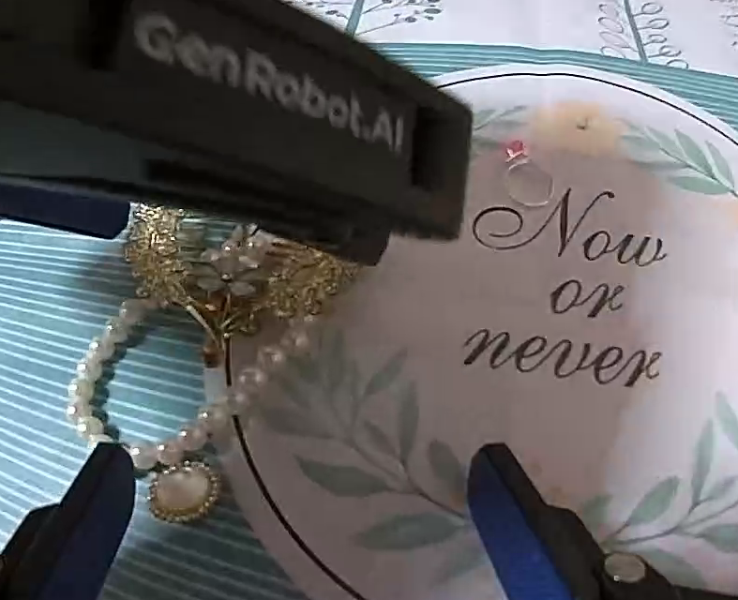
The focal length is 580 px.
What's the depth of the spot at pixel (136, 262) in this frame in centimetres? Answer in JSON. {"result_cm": 15.4}
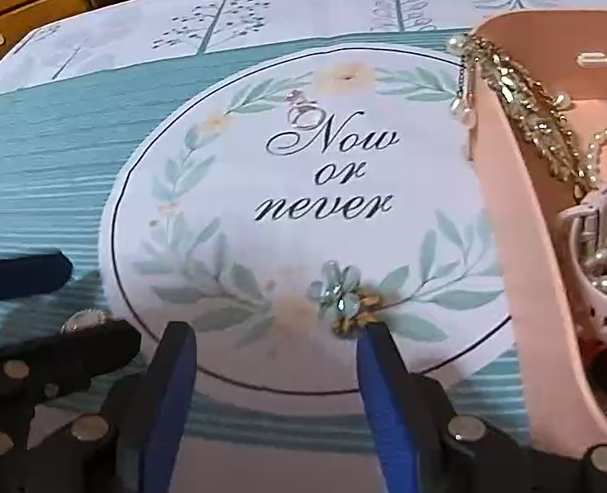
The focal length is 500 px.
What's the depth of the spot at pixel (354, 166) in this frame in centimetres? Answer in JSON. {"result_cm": 20.0}
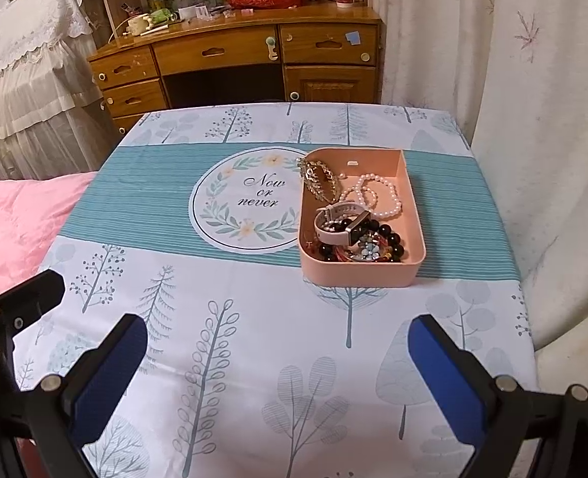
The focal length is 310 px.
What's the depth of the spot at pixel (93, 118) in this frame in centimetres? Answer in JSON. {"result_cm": 116.2}
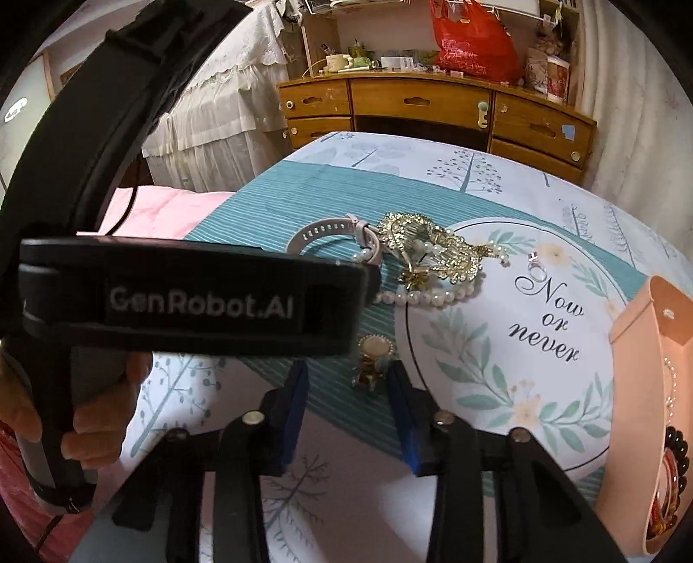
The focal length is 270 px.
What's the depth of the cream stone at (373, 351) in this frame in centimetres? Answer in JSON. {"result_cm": 13.5}
